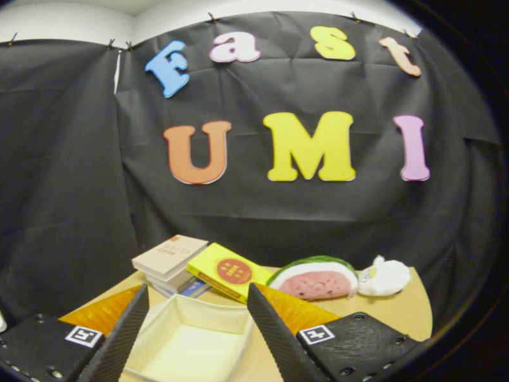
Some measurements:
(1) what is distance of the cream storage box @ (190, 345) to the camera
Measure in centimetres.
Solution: around 33.6 centimetres
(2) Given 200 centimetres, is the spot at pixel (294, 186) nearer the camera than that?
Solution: yep
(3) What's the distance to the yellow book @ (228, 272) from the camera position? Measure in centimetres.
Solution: around 58.8 centimetres
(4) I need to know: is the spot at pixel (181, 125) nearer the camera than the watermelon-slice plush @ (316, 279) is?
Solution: nope
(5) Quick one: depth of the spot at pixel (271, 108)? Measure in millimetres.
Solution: around 794 millimetres
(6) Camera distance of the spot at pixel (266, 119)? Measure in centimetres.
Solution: around 80.7 centimetres
